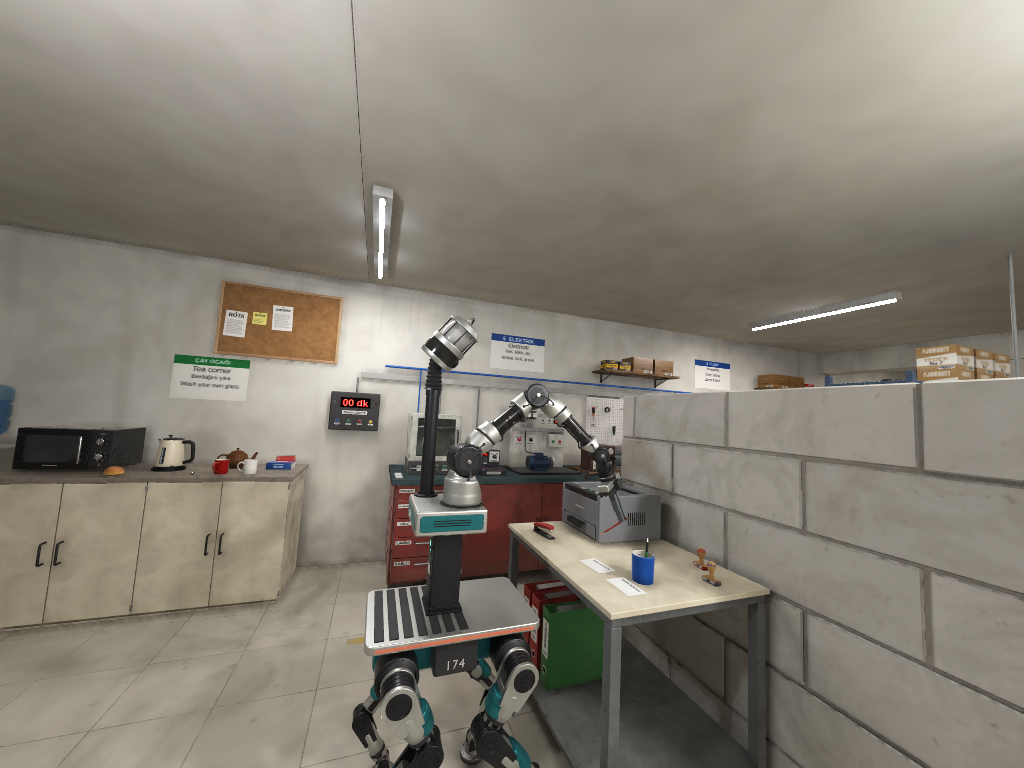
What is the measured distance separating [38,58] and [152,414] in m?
2.320

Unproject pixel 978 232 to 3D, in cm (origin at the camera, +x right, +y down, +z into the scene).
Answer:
(259.1, -84.1, 205.2)

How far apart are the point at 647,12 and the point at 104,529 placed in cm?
362.2

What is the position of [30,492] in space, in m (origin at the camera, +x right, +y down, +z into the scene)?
(-2.769, 0.624, 2.125)

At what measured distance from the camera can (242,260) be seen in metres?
3.028

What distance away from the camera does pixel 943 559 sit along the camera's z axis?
0.956m

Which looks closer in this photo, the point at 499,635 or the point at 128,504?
the point at 499,635

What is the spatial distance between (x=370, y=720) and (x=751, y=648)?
1.405 metres

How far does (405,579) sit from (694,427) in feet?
7.311

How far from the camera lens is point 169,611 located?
2.323 meters

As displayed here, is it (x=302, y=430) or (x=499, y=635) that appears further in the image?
(x=302, y=430)

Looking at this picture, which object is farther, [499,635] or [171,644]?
[171,644]

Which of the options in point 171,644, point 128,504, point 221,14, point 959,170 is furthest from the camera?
point 128,504

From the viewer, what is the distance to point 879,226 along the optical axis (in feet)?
6.707

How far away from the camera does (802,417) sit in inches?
51.16

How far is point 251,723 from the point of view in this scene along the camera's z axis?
1.563 meters

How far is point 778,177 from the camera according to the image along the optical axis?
1689mm

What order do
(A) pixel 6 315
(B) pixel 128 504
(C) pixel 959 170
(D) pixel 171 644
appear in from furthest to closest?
1. (A) pixel 6 315
2. (B) pixel 128 504
3. (D) pixel 171 644
4. (C) pixel 959 170

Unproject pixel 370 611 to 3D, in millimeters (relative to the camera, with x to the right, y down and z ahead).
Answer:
(-470, 756, 1228)

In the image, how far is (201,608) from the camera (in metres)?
2.375

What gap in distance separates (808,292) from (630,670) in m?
3.146

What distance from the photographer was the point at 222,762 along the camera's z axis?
1.389m

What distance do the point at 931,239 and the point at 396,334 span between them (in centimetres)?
377.7
